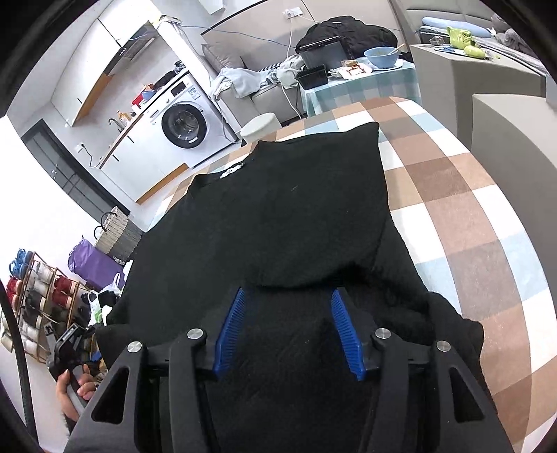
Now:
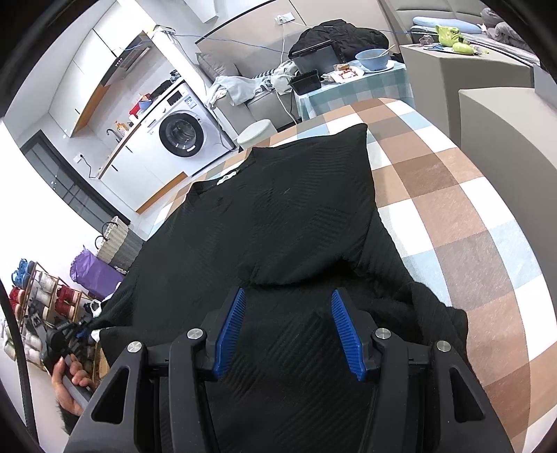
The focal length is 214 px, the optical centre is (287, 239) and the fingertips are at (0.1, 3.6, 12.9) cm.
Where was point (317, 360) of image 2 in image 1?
[323, 365]
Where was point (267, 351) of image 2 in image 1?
[274, 357]
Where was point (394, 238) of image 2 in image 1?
[407, 244]
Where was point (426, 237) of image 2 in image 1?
[438, 244]
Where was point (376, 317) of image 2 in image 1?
[389, 326]
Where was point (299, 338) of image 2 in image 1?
[307, 344]
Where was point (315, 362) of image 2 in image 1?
[321, 367]
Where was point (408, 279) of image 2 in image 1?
[421, 288]
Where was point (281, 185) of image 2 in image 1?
[289, 182]
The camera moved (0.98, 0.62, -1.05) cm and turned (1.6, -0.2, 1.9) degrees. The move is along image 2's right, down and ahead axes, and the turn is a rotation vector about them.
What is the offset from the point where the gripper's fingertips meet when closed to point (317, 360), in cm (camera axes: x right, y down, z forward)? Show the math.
Match in image 1: (323, 365)
Lens distortion: too large to triangulate
Depth by eye ≈ 13.9 cm
Right of the camera ≈ 2.2 cm
Down from the camera ≈ 8.9 cm
Offset = (right, down, depth) - fingertips = (2.2, 8.9, 13.9) - (0.1, 3.6, 12.9) = (2.1, 5.3, 1.0) cm
Between the fingers? no
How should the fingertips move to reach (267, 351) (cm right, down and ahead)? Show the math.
Match in image 1: (274, 357)
Lens distortion: too large to triangulate
Depth by eye ≈ 15.7 cm
Right of the camera ≈ -1.6 cm
Down from the camera ≈ 9.1 cm
Offset = (right, down, depth) - fingertips = (-1.6, 9.1, 15.7) - (0.1, 3.6, 12.9) = (-1.7, 5.5, 2.8) cm
Between the fingers? no
